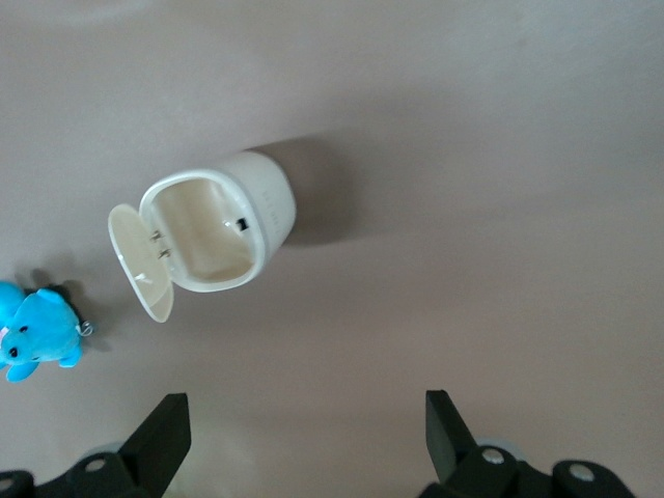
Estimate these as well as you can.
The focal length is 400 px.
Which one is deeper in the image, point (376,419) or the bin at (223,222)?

Point (376,419).

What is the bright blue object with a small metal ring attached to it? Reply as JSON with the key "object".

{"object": "plush toy"}

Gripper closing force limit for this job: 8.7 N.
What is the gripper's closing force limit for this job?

The closing force limit is 8.7 N.

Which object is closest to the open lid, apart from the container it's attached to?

the blue plush toy

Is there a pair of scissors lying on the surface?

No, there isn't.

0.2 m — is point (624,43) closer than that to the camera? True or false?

False.

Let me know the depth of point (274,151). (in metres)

0.494 m.

